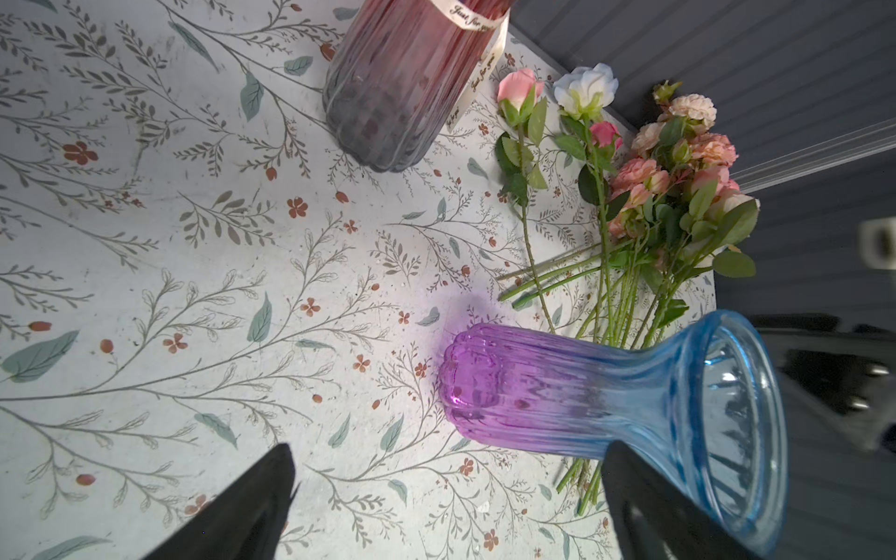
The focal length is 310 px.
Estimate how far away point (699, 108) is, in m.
0.490
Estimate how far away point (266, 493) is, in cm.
8.0
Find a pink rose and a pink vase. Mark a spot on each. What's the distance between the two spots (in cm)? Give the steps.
Pink rose: pixel (514, 86), depth ≈ 38.2 cm
Pink vase: pixel (406, 59), depth ≈ 19.7 cm
Gap across the image ≈ 14.0 cm
Depth gap = 38.2 - 19.7 = 18.5 cm
Straight-line distance = √(gap across the image² + depth gap²) = √(14.0² + 18.5²) = 23.2 cm
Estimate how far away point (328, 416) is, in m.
0.255
